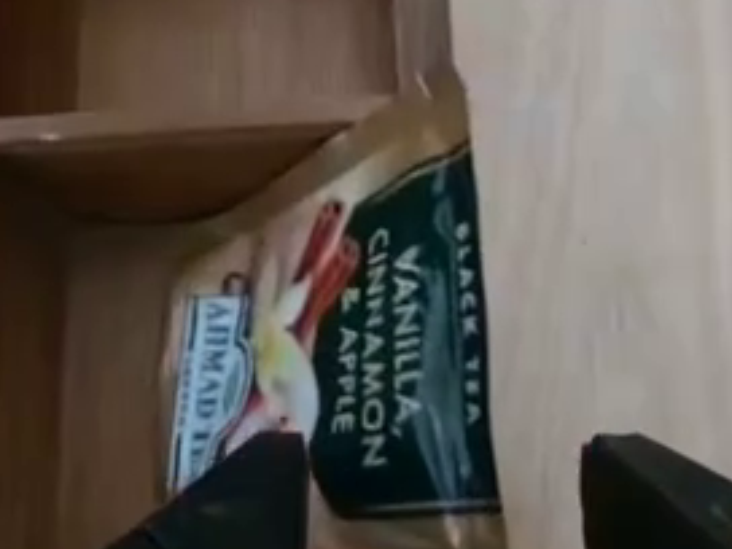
Estimate the camera's range to the surface at x=12, y=187. Report lengths in centimetres.
14.3 centimetres.
Camera-to-surface at x=178, y=170 range? Report lengths in centimetres.
14.1 centimetres.
Which is at less depth: the surface at x=507, y=160 or the surface at x=706, y=536?
The surface at x=706, y=536.
Work out how far the surface at x=87, y=464 is from the camera's viewpoint. Report lengths in centimetres.
15.8 centimetres.
is the surface at x=181, y=79 further away than 9.4 centimetres from cam
True or false?
True.
Tell me if the surface at x=593, y=257 is nearer to the camera than 30 centimetres. True or false?
True.
Give an estimate of the distance between the surface at x=181, y=79 and the surface at x=12, y=187. Report lengths in centimetres.
4.9 centimetres.
